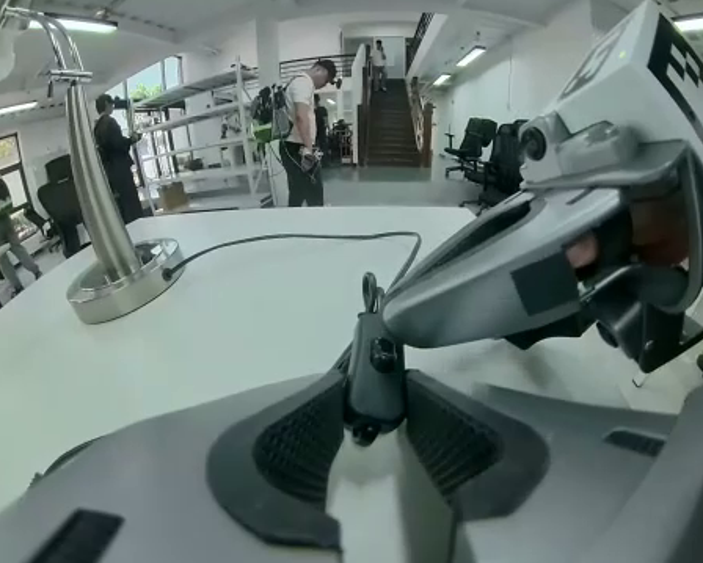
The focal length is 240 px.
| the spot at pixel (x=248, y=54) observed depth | 152 inches |
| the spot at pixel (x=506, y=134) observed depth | 73 inches |
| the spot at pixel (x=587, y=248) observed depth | 2 inches |
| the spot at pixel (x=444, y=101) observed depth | 186 inches |
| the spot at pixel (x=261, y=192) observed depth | 123 inches |
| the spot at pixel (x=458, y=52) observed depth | 115 inches |
